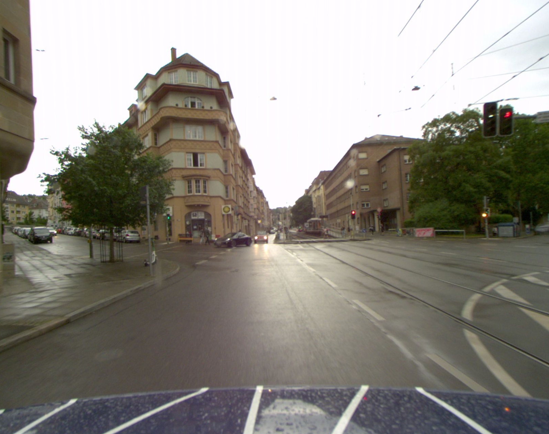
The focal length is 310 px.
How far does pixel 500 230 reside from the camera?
35.6 meters

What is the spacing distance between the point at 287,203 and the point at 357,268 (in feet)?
108

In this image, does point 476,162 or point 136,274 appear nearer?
point 136,274

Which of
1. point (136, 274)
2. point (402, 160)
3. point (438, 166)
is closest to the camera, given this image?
point (136, 274)

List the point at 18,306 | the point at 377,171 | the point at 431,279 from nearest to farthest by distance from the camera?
the point at 18,306 → the point at 431,279 → the point at 377,171

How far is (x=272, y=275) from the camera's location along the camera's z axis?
10.7m

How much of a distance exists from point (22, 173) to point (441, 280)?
13150 millimetres

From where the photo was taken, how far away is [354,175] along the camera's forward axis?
67.0 metres

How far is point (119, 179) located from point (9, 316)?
28.1 feet

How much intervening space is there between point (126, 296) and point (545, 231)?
170 ft

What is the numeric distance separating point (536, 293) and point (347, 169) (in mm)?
68410

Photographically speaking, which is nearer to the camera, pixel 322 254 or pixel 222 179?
pixel 322 254

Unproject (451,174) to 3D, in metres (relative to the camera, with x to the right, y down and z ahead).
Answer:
(20.90, -4.95, 38.17)

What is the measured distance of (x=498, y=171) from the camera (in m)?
37.4

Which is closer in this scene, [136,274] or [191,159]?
[136,274]

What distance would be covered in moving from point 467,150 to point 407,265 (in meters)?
32.3

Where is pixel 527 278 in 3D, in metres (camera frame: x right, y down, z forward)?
(6.82, 1.69, 8.69)

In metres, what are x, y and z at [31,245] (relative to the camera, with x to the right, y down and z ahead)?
(-23.81, 2.85, 29.16)

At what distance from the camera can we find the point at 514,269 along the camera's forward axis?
10403 mm

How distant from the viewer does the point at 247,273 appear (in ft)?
37.5

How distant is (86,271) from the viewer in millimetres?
12221

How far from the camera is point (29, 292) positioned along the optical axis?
7979 mm

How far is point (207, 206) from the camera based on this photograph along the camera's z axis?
115 ft
